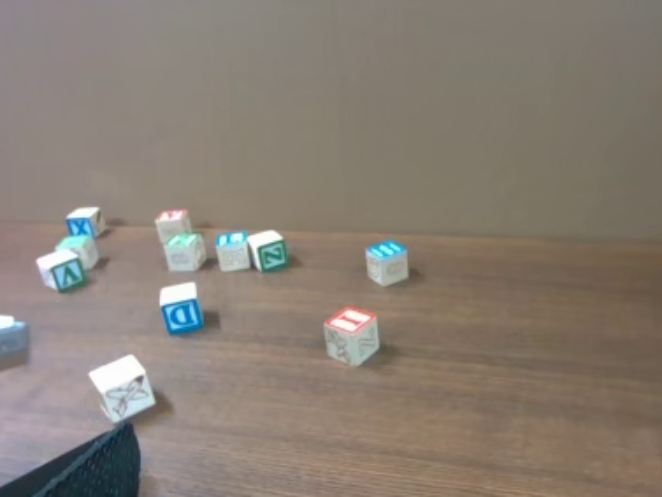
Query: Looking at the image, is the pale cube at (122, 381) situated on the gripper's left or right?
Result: Left, that's it.
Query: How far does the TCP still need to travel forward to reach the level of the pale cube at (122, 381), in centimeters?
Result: I'd say 23.2 centimeters.
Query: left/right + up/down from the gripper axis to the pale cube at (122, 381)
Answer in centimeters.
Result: It's 19.6 centimeters to the left and 16.4 centimeters down.
